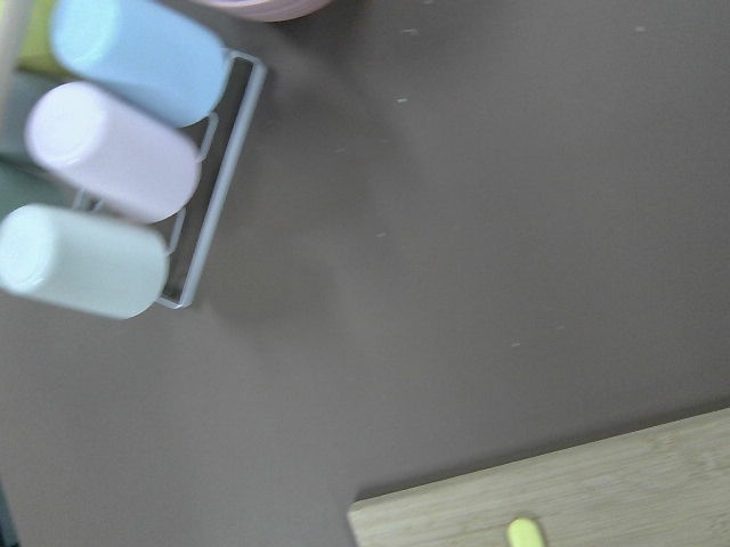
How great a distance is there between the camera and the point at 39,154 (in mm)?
292

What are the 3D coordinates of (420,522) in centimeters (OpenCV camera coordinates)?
(4.1, 18.4, 39.6)

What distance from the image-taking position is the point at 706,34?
36.1 centimetres

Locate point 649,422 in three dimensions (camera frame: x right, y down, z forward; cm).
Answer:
(20.1, 10.3, 37.5)

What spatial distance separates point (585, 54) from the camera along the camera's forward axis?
0.378 meters

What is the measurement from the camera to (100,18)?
0.283 metres

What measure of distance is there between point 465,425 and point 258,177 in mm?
257

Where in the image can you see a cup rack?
(217, 188)

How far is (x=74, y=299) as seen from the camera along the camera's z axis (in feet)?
1.042

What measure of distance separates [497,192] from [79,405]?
409 millimetres

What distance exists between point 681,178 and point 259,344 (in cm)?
33.8

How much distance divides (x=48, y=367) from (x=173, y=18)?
0.343m

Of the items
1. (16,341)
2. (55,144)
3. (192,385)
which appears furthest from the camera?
(16,341)

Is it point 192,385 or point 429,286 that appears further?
point 192,385

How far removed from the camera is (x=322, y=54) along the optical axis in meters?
0.422

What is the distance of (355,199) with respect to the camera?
418 mm

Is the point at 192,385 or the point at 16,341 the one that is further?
the point at 16,341

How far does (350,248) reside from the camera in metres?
0.420
